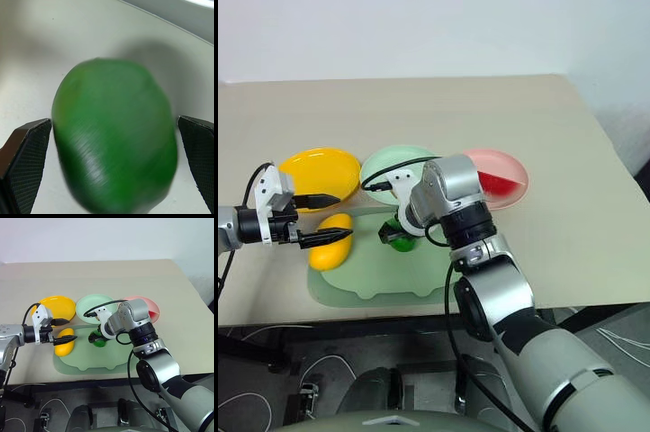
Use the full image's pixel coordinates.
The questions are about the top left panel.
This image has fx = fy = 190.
(1) Depth estimate for the small green fruit at (114, 144), please. Give it in meters. Reply in plain English.
Solution: Seen from the camera, the small green fruit at (114, 144) lies at a depth of 0.07 m.
(2) What's the camera's distance to point (76, 8) (meters)? Reply in plain English.
Solution: Point (76, 8) lies at roughly 0.12 m from the camera.
(3) How far would I have to move to get from the small green fruit at (114, 144) to point (21, 48) in a straight line (meters)? Reply in plain English.
Solution: Straight-line distance, the small green fruit at (114, 144) to point (21, 48): 0.10 m.
(4) Which lies at the greater depth: point (148, 194) or point (131, 8)? Reply in plain English.
Solution: Of point (148, 194) and point (131, 8), the one farther from the camera is point (131, 8).
(5) Assess if point (109, 187) is at a larger distance from the camera than point (21, 48). Write 1 for yes and 0 for no.
Solution: 0
(6) Check whether point (128, 184) lies at a greater depth than point (65, 35). Write 1 for yes and 0 for no.
Solution: 0
